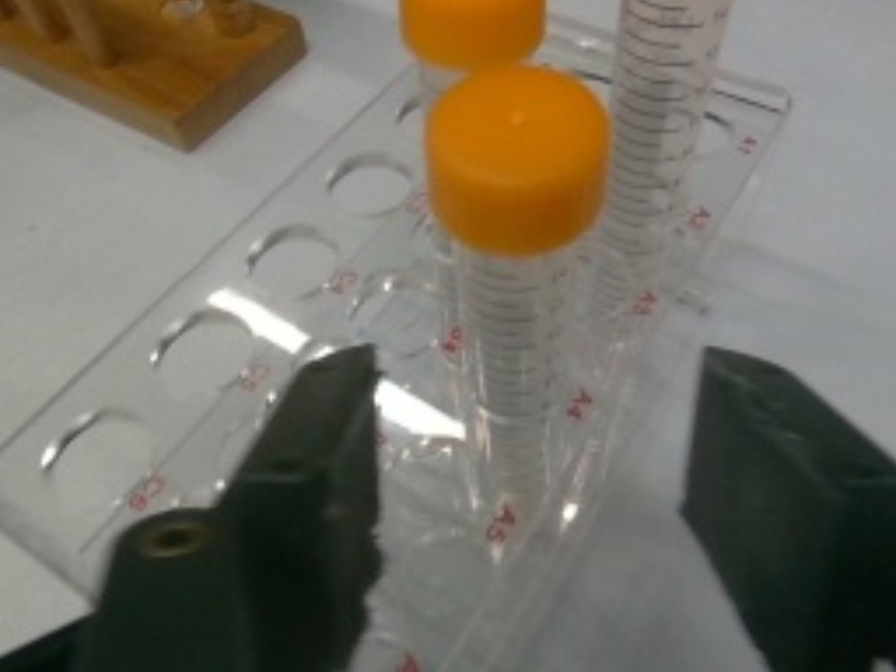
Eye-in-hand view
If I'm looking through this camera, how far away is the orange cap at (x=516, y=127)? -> approx. 8.2cm
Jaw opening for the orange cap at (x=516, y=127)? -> approx. 1.9cm
